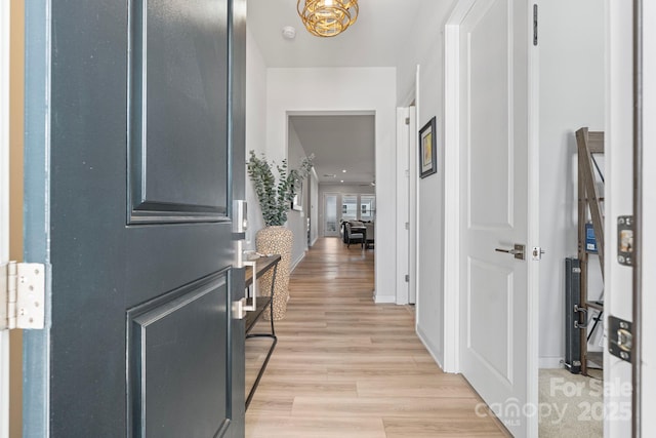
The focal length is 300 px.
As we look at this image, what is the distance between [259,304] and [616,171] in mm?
2118

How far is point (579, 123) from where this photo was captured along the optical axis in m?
2.08

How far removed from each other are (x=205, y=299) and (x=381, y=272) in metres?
3.04

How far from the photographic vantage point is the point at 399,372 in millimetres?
2000

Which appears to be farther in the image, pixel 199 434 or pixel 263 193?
pixel 263 193

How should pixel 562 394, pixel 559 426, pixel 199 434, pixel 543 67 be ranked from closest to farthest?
pixel 199 434
pixel 559 426
pixel 562 394
pixel 543 67

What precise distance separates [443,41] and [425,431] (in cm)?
231

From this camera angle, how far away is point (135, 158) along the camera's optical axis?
59 cm

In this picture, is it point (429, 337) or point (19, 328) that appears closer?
point (19, 328)

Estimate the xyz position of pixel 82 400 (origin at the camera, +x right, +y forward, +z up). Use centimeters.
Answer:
(-38, 46, -28)

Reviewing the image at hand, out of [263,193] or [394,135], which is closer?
[263,193]

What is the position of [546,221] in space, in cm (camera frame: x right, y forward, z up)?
(150, 206, -1)

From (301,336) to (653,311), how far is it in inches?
97.1

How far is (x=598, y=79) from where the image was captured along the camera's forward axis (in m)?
2.08

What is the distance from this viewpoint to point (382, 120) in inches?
147

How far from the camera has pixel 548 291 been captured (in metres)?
2.05

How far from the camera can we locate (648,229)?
1.26 ft

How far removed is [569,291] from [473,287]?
72cm

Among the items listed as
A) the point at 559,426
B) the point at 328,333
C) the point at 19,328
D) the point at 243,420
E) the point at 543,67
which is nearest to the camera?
the point at 19,328

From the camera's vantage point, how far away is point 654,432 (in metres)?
0.37

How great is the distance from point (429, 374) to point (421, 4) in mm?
2930

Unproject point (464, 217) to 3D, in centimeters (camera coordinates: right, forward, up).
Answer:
(87, 191, 1)

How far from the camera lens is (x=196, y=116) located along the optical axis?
0.81 m
